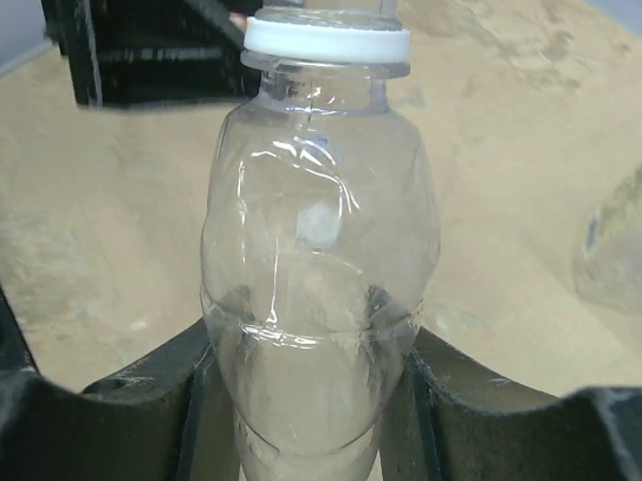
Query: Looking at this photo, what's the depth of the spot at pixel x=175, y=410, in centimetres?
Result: 6.1 cm
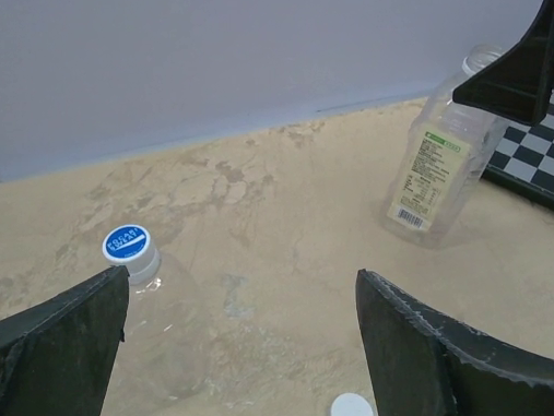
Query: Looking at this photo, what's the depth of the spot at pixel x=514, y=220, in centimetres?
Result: 55.7 cm
